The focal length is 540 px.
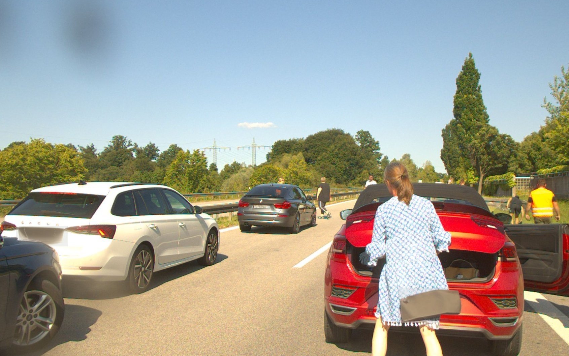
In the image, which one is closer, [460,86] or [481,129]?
[481,129]

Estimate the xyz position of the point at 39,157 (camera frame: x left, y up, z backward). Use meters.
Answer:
(19.20, 1.51, -42.65)

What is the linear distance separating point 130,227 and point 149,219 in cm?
52

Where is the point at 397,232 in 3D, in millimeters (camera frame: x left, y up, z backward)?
(-829, -378, -3984)

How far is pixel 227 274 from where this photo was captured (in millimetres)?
9076

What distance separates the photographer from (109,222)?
22.4 feet

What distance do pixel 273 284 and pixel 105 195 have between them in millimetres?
2774

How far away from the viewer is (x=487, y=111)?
59.6 m

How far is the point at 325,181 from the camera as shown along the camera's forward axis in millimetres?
24214

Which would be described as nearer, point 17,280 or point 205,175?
point 17,280

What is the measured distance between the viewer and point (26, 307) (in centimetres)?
472

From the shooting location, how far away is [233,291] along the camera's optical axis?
25.3 ft

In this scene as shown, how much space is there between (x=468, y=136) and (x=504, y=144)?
10.9m

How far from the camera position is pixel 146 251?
7484 millimetres

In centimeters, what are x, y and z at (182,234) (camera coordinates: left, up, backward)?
(163, -86, -870)

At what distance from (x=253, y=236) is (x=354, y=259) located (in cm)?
1074

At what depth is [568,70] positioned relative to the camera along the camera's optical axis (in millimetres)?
37815

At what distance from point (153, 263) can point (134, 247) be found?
2.00ft

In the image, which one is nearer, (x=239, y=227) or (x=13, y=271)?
(x=13, y=271)

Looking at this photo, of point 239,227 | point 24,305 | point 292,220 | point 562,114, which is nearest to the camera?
point 24,305

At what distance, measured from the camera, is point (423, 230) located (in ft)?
12.9

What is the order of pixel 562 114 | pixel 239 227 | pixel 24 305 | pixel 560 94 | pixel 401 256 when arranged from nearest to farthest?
1. pixel 401 256
2. pixel 24 305
3. pixel 239 227
4. pixel 562 114
5. pixel 560 94

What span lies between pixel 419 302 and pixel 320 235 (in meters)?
12.2
